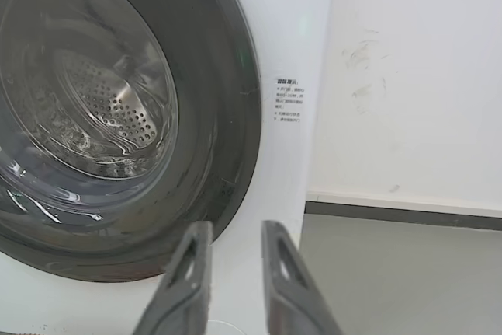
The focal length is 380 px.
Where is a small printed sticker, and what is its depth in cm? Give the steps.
Location: (289, 91)
Opposite edges: (287, 121), (290, 78)
Size in pixels = sqrt((290 - 287)**2 + (121 - 78)**2) = 43 px
Actual size ~ 4.6 cm
Depth = focal length * actual size / size in pixels = 380 * 4.6 / 43 = 40.7 cm
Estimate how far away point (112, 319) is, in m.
0.662
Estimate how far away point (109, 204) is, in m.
0.550
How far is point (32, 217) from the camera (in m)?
0.546
